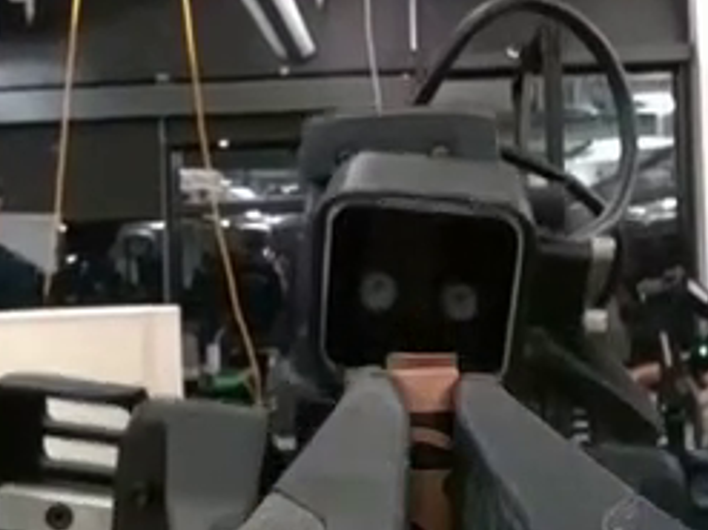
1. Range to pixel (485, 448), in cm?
8.6
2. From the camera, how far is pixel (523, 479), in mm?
78
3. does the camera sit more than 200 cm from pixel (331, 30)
yes
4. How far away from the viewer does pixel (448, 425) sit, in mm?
101
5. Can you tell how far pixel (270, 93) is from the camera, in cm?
404.1
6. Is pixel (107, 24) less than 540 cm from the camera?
yes
